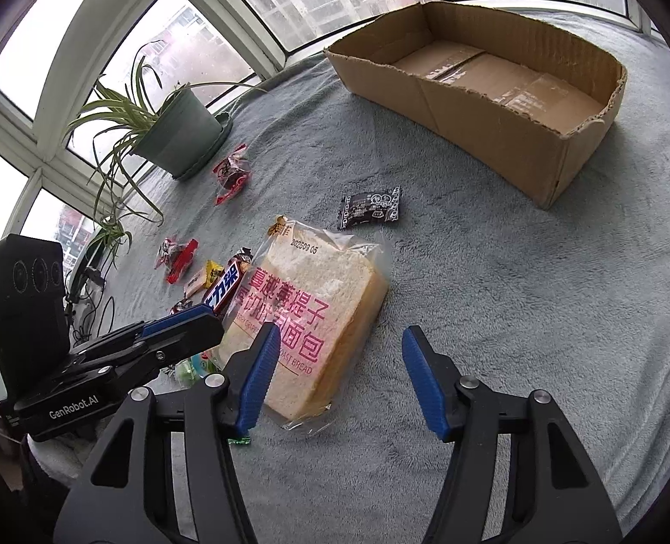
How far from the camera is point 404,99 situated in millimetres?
166

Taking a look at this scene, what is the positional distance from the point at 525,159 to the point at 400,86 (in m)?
0.103

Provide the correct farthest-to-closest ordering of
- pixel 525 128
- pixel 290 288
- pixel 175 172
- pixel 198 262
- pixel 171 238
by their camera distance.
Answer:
pixel 175 172, pixel 171 238, pixel 198 262, pixel 290 288, pixel 525 128

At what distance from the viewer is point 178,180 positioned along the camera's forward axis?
37.2cm

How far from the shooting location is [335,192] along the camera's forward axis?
20.2 centimetres

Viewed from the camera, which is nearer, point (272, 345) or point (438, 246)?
point (272, 345)

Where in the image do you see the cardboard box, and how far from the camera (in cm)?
(500, 115), 9.6 cm

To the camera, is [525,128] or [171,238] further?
[171,238]

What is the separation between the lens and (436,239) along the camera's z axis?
0.152 meters

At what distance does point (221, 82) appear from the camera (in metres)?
0.279

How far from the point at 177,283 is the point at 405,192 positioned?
262 millimetres

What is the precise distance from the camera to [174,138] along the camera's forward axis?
0.985 ft

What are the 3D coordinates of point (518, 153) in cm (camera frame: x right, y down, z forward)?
(9.9, -6.3, 10.7)

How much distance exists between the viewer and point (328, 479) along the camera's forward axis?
4.94 inches

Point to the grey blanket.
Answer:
[486,291]

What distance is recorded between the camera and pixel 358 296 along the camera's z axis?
12.8 centimetres

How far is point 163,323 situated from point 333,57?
262 mm

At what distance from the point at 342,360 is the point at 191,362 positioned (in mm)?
149

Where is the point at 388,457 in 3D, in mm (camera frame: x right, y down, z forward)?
(29, 102, 118)
